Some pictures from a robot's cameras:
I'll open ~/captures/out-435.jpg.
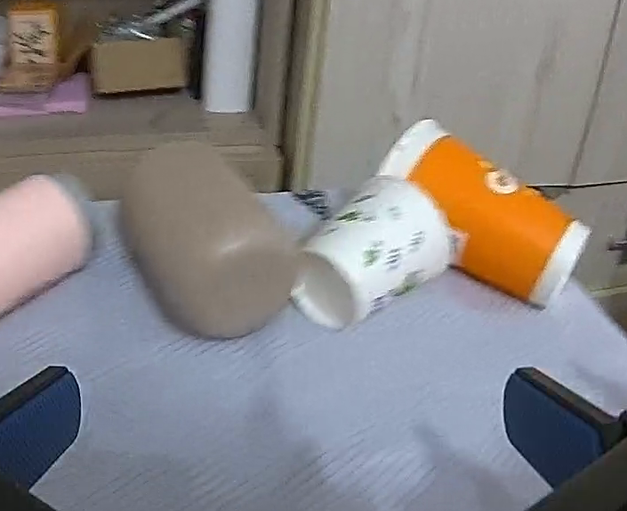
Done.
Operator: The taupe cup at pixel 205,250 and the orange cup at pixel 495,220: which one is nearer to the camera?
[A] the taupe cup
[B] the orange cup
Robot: [A]
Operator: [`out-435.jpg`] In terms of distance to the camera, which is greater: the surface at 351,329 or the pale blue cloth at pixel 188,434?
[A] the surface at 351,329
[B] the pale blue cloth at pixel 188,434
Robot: [A]
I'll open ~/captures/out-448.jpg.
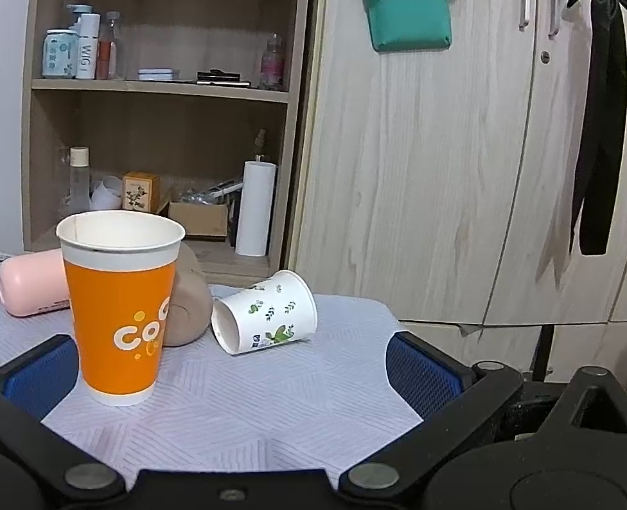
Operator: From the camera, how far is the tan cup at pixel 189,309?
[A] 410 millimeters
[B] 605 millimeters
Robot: [A]
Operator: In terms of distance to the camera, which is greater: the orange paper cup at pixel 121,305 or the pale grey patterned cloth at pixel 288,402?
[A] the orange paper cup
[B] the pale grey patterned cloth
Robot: [B]
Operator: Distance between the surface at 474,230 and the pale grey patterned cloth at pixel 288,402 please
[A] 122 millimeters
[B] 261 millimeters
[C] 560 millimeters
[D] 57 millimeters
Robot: [C]
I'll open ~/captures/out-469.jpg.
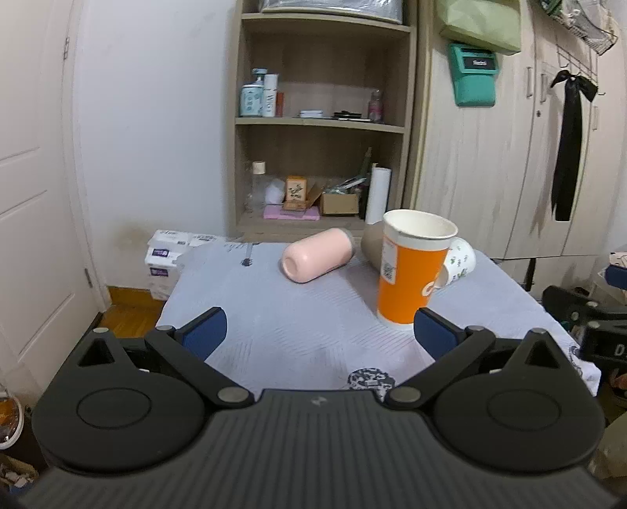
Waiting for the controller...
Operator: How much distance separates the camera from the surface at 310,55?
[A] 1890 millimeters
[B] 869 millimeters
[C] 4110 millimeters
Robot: [B]
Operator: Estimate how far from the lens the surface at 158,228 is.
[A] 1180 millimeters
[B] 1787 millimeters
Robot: [A]
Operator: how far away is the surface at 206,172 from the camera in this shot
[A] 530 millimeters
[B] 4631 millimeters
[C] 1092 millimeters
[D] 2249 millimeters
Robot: [C]
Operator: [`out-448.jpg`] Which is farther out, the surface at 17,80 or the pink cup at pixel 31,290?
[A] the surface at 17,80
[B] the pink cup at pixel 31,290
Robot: [A]
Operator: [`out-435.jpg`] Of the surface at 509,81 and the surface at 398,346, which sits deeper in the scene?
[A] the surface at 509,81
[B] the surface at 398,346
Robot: [A]
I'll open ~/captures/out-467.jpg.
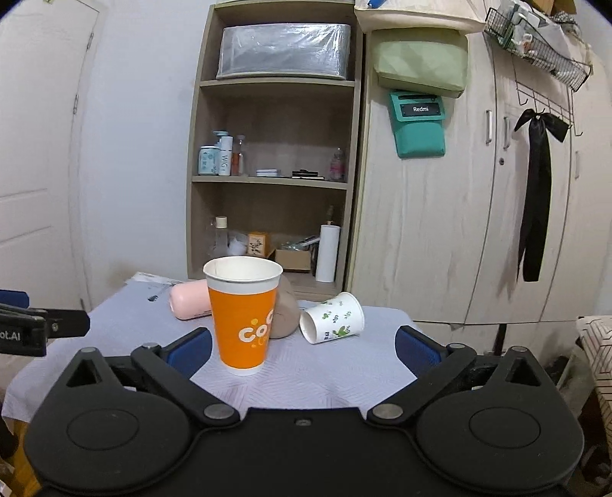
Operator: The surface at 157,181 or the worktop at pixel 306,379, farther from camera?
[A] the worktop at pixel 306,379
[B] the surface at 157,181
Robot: [B]
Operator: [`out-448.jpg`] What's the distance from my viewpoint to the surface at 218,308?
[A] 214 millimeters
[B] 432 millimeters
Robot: [B]
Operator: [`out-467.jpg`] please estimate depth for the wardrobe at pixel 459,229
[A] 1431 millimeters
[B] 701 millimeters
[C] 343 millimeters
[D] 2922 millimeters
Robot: [B]
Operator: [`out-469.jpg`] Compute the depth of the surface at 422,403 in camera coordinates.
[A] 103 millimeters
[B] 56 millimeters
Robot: [B]
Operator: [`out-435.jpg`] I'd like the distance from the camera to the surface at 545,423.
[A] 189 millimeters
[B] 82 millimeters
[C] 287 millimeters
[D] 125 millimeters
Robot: [D]
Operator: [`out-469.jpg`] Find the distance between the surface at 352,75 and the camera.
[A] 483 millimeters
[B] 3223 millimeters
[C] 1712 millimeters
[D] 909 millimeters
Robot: [D]
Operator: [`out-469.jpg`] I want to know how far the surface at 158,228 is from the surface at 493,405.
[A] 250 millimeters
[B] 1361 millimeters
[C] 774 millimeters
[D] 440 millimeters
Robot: [B]
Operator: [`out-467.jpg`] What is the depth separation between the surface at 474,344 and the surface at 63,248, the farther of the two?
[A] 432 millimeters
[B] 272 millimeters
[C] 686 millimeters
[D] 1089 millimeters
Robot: [B]
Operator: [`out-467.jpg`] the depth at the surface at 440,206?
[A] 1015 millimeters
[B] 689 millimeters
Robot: [B]
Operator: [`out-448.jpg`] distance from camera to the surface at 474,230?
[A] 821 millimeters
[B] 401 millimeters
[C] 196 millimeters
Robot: [A]
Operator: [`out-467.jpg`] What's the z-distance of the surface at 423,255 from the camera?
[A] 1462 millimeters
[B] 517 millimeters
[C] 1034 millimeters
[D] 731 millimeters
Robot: [D]
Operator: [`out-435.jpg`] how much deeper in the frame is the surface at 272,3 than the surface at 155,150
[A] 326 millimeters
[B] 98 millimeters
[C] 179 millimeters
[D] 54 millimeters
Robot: [A]
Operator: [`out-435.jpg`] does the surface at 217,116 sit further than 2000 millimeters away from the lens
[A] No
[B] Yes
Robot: [A]
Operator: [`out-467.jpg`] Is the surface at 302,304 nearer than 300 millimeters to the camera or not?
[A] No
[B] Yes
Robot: [A]
